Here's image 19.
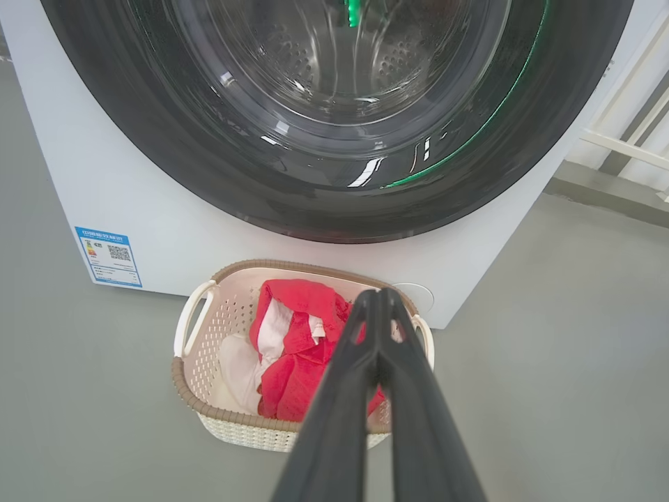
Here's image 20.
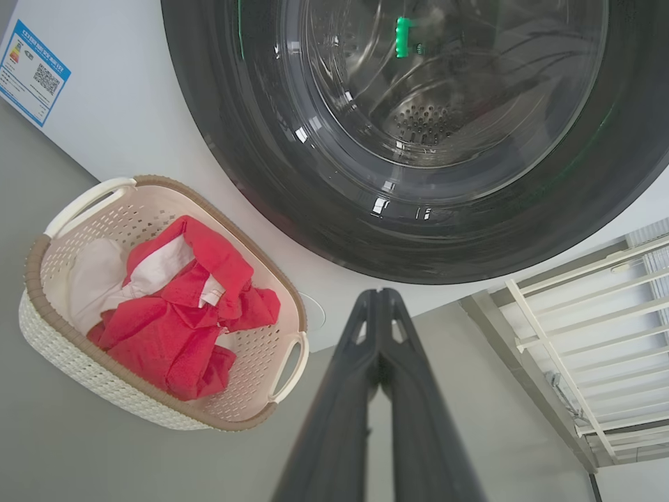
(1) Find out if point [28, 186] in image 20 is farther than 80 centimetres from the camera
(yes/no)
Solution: no
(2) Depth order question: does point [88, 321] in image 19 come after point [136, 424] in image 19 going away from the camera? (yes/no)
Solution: yes
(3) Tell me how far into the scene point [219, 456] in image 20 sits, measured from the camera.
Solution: 47.0 centimetres
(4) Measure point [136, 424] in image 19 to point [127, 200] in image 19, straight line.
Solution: 27.1 centimetres
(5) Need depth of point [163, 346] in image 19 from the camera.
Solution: 49.5 centimetres
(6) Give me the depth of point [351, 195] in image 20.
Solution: 42.8 centimetres
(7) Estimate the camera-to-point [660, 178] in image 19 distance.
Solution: 133.3 centimetres
